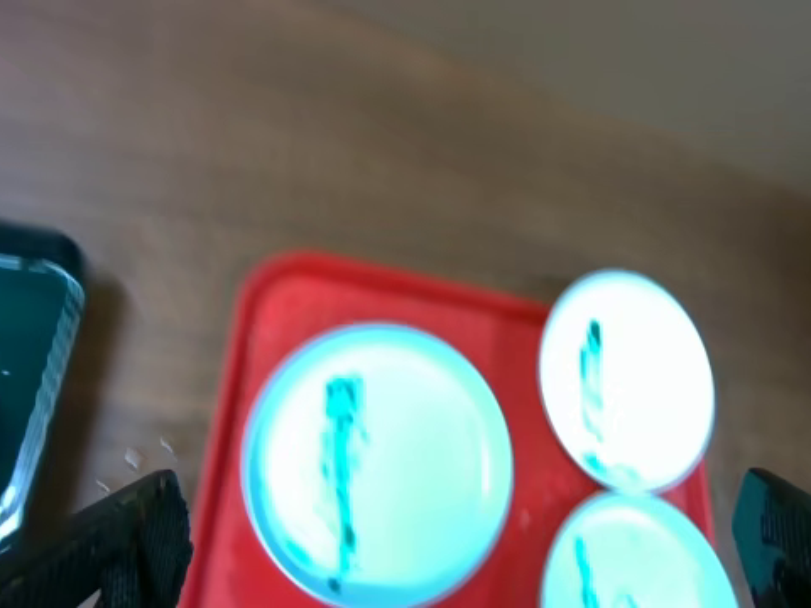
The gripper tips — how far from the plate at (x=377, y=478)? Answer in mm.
about 300 mm

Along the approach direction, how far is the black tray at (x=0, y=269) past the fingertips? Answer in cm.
about 23.0 cm

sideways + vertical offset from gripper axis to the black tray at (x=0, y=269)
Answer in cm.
left: 27.6 cm / down: 5.1 cm

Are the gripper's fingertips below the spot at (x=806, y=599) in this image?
no

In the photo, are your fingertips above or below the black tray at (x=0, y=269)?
below

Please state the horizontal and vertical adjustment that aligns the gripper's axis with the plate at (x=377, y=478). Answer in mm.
left: 58 mm / down: 201 mm

